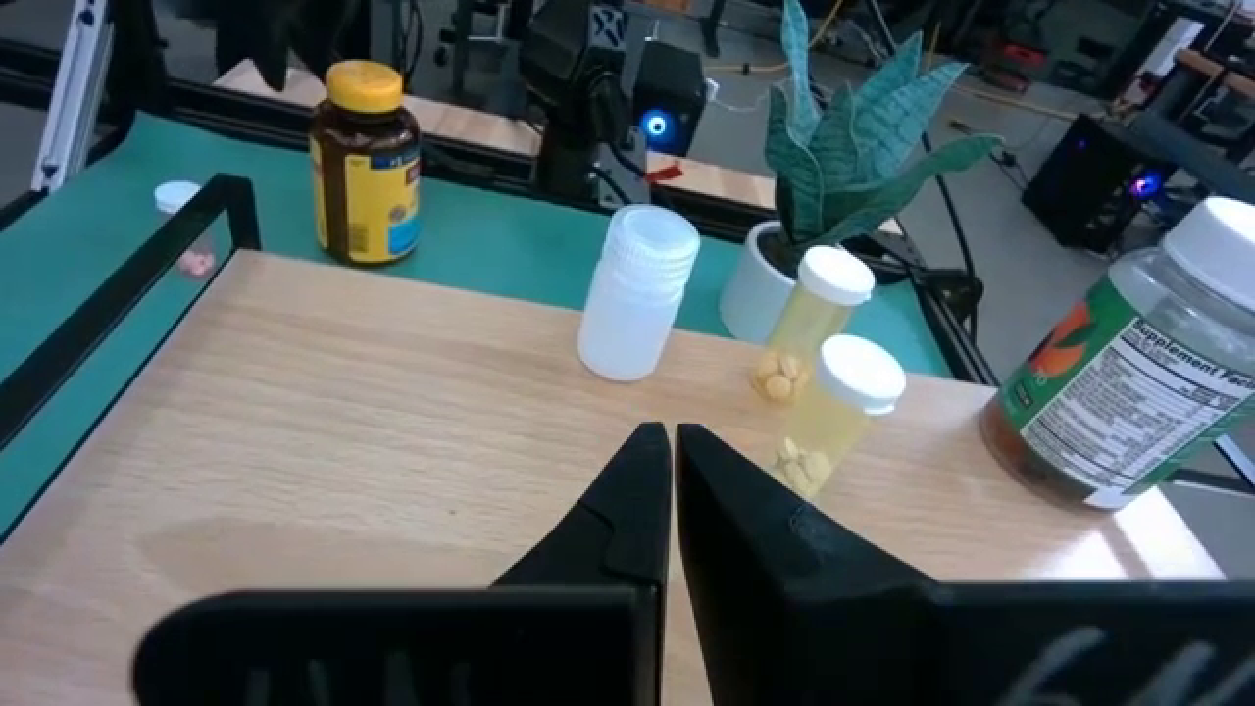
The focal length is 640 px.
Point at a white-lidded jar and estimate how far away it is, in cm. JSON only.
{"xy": [652, 246], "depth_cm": 21.1}
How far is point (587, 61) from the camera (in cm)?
50.6
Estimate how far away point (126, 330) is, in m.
0.194
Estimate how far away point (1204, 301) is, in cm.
20.2
